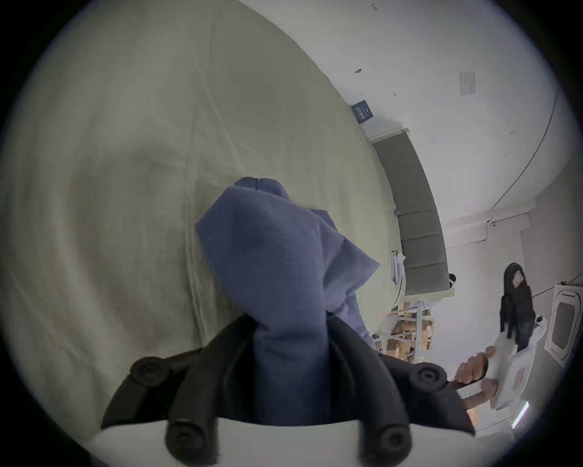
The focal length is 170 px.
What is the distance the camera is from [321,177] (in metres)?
0.24

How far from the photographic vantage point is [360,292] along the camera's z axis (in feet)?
1.03

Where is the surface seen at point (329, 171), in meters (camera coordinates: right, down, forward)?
(0.061, -0.103, 0.266)

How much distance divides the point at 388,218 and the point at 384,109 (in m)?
0.82

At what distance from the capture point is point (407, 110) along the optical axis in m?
0.83

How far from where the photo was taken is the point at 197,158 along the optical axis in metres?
0.10

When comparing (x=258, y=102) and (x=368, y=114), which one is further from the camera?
(x=368, y=114)

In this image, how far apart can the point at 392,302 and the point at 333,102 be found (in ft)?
2.62

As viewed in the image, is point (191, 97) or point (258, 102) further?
point (258, 102)

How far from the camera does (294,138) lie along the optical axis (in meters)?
0.20

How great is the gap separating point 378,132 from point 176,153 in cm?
145.0

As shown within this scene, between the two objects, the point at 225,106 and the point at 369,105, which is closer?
the point at 225,106

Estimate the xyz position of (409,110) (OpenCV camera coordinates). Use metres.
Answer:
(0.835, -0.880, 0.827)

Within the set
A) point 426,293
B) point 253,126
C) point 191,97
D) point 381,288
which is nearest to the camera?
point 191,97

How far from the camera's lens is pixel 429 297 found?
2.365ft

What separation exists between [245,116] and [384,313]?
63.4 cm

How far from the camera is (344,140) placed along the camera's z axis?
1.361 ft

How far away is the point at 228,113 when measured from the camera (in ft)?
0.40

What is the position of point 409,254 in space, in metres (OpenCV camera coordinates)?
(0.679, 0.117, 0.841)

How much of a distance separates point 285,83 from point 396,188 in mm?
997

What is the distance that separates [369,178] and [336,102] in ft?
1.08

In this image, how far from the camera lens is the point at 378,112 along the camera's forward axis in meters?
0.91

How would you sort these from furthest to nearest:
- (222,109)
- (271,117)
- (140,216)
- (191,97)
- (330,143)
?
(330,143)
(271,117)
(222,109)
(191,97)
(140,216)
